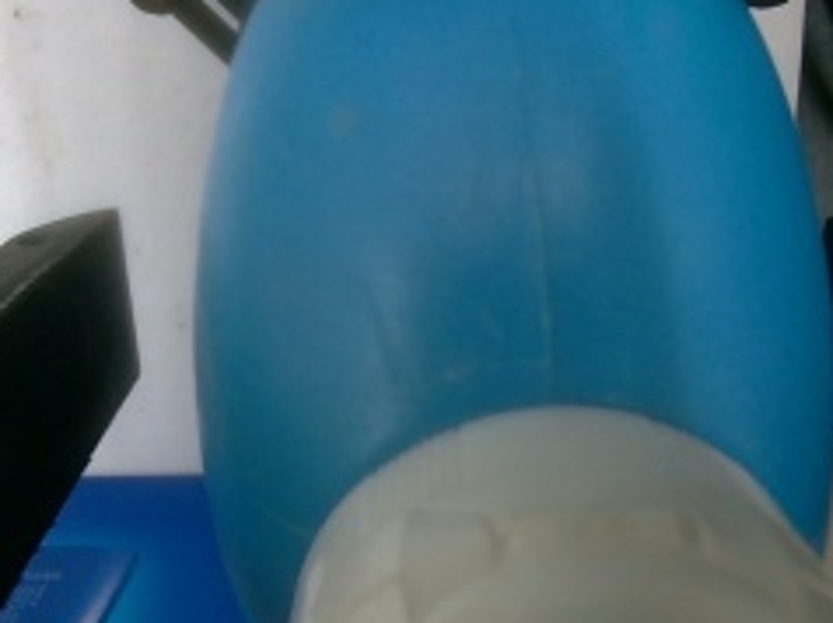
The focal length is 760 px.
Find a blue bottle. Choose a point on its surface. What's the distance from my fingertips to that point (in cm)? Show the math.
Where the fingertips would meet: at (457, 264), depth ≈ 11.2 cm
Blue bottle: at (509, 222), depth ≈ 6.4 cm
Ahead = object depth − fingertip depth = 6.4 − 11.2 = -4.8 cm
Right of the fingertips ≈ 0.0 cm
Down from the fingertips ≈ -0.6 cm
Straight-line distance = √(ahead² + right² + down²) = √((-4.8)² + 0.0² + (-0.6)²) = 4.8 cm
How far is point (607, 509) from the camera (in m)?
0.05
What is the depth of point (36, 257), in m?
0.09
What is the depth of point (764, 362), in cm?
6.6
